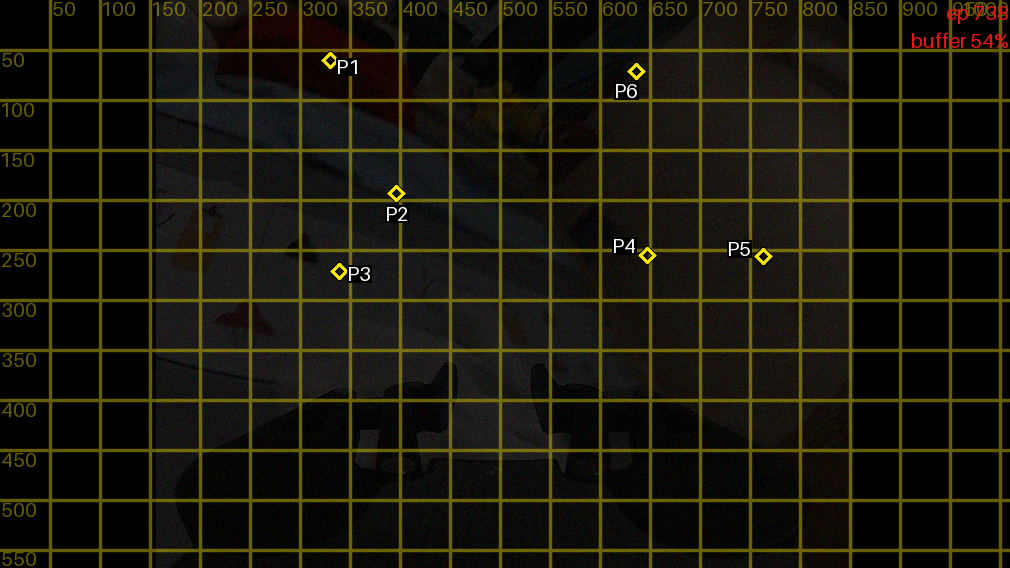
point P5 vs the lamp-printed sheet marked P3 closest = lamp-printed sheet marked P3
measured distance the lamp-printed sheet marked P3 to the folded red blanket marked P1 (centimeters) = 46.7
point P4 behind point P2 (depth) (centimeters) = 73.4
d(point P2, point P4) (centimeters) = 120.4
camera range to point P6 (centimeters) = 147.0
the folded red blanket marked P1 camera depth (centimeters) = 48.9
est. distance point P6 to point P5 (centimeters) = 127.5
